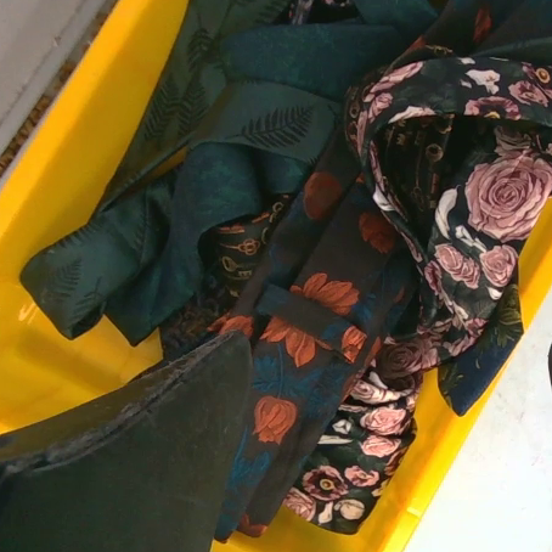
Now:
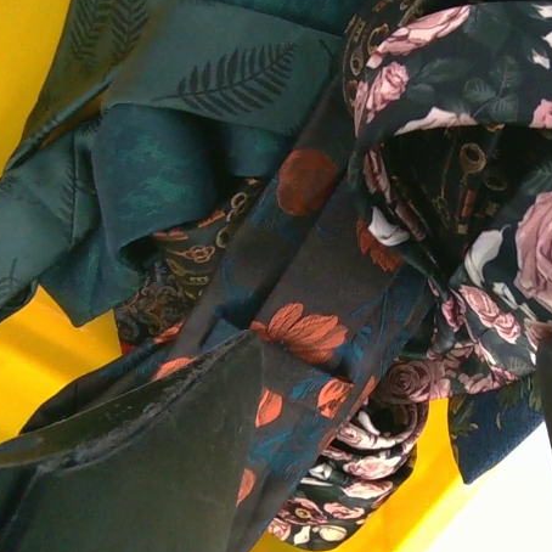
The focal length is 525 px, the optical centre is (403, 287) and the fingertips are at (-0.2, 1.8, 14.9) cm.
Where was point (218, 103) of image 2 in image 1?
[266, 140]
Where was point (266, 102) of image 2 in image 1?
[296, 141]
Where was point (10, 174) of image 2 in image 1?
[102, 215]
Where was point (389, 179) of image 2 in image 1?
[382, 176]
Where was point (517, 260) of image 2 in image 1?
[468, 206]
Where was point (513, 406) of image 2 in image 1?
[486, 350]
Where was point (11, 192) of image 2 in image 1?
[102, 227]
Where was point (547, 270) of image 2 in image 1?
[487, 209]
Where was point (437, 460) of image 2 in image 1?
[435, 422]
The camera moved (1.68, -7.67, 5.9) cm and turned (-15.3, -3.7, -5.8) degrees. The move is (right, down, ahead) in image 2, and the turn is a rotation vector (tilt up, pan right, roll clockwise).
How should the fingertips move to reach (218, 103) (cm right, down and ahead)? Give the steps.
In image 1: (266, 140)
Lens distortion: small
With the camera's turn undone = (266, 140) rotated by (15.3, 3.7, 5.8) degrees = (312, -38)
Shift in y = -38 - 103 = -141 px
Pixels from centre = -38 - 287 = -325 px
Depth = (focal length * move down - pixels from centre * move ahead) / shift = (525 * (-7.67) - (-325) * 5.9) / (-141) = (-4026.75 - (-1917.5)) / (-141) = -2109.25 / (-141) = 15.0 cm
Right of the camera = (x - centre x) * depth / focal length = (218 - 403) * 15.0 / 525 = -5.3 cm
Down from the camera = (y - centre y) * depth / focal length = (103 - 287) * 15.0 / 525 = -5.3 cm
Offset = (right, down, depth) - fingertips = (-5.3, -5.3, 15.0) - (-0.2, 1.8, 14.9) = (-5.1, -7.1, 0.1) cm
Is that point where the fingertips would close? no
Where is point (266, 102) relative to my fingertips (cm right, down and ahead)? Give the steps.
In image 1: (296, 141)
Lens distortion: small
With the camera's turn undone = (296, 141) rotated by (15.3, 3.7, 5.8) degrees = (345, -34)
Shift in y = -34 - 102 = -136 px
Pixels from centre = -34 - 287 = -321 px
Depth = (focal length * move down - pixels from centre * move ahead) / shift = (525 * (-7.67) - (-321) * 5.9) / (-136) = (-4026.75 - (-1893.9)) / (-136) = -2132.85 / (-136) = 15.7 cm
Right of the camera = (x - centre x) * depth / focal length = (266 - 403) * 15.7 / 525 = -4.1 cm
Down from the camera = (y - centre y) * depth / focal length = (102 - 287) * 15.7 / 525 = -5.5 cm
Offset = (right, down, depth) - fingertips = (-4.1, -5.5, 15.7) - (-0.2, 1.8, 14.9) = (-3.9, -7.3, 0.8) cm
Is that point where the fingertips would close? no
